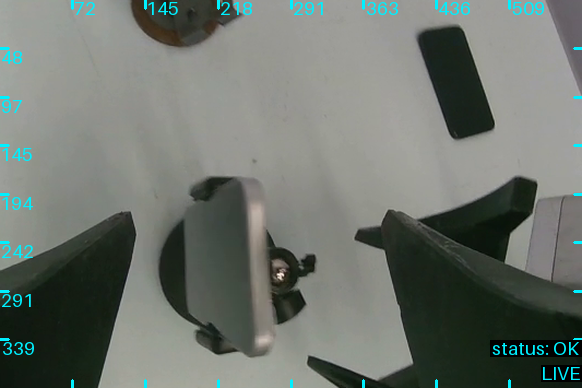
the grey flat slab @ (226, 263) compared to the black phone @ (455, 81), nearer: the grey flat slab
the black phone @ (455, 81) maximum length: 15 cm
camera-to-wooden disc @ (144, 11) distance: 43 cm
